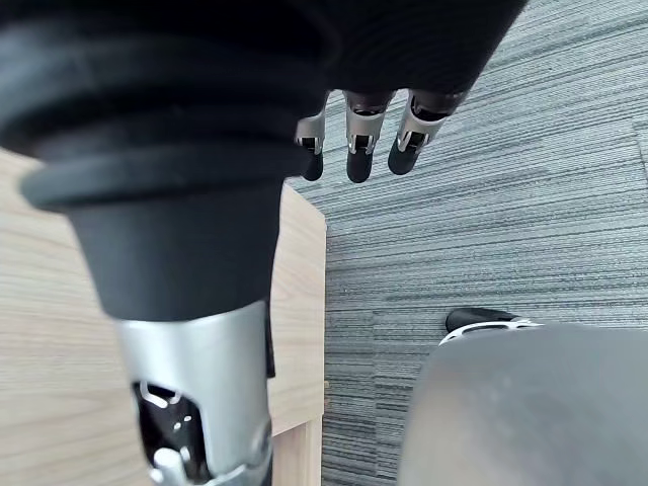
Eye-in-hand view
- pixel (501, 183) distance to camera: 59.2 cm
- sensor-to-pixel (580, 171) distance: 53.2 cm
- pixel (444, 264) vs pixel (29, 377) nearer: Pixel (29, 377)
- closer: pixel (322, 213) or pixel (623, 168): Pixel (623, 168)
